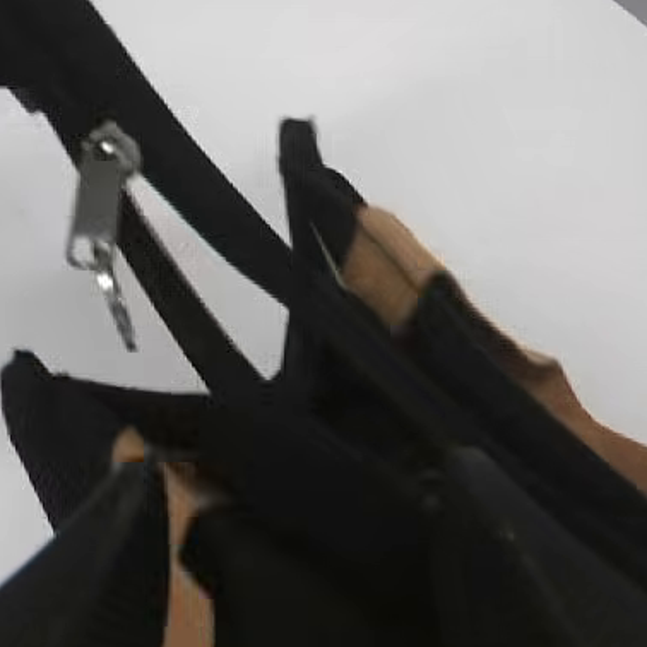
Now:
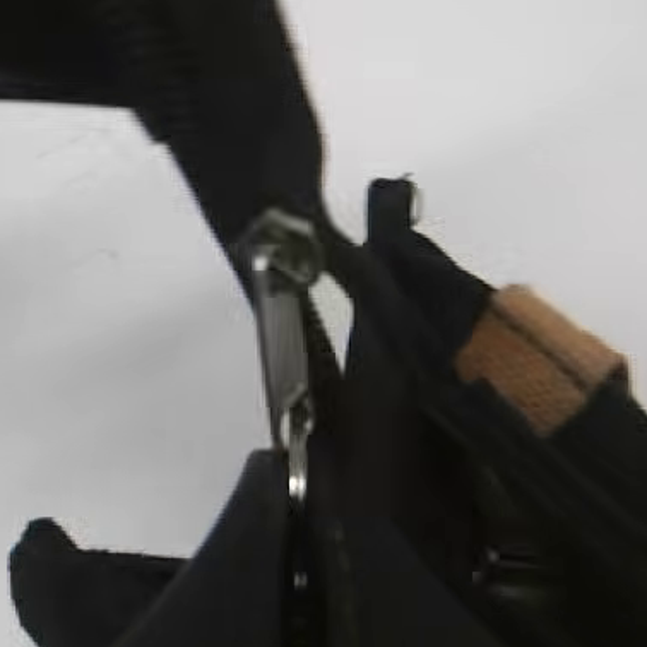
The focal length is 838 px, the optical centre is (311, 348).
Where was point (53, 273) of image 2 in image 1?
[28, 229]
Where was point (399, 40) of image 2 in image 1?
[349, 29]
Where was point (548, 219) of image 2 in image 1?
[472, 193]
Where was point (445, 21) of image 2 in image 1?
[391, 13]
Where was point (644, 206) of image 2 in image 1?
[556, 183]
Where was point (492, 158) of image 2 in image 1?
[425, 137]
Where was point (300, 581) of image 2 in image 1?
on the gripper
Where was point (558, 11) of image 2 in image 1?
[493, 8]
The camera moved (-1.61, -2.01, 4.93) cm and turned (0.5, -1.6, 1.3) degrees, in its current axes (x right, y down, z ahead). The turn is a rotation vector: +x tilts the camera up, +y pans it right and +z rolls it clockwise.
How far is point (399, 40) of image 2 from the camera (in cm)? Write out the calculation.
Match in image 1: (349, 29)
Lens distortion: small
Corrected for the turn = (349, 29) rotated by (-0.5, 1.6, -1.3) degrees = (365, 36)
Shift in x = 365 - 399 = -34 px
Pixels from centre = 365 - 311 = 54 px
Depth = (focal length · move right - pixels from centre · move ahead) / shift = (838 · (-1.61) - 54 · 4.93) / (-34) = (-1349.18 - 266.22) / (-34) = -1615.4 / (-34) = 47.5 cm
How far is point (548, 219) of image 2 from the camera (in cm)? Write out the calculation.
Match in image 1: (472, 193)
Lens distortion: small
Corrected for the turn = (472, 193) rotated by (-0.5, 1.6, -1.3) degrees = (493, 196)
Shift in x = 493 - 548 = -55 px
Pixels from centre = 493 - 311 = 182 px
Depth = (focal length · move right - pixels from centre · move ahead) / shift = (838 · (-1.61) - 182 · 4.93) / (-55) = (-1349.18 - 897.26) / (-55) = -2246.44 / (-55) = 40.8 cm
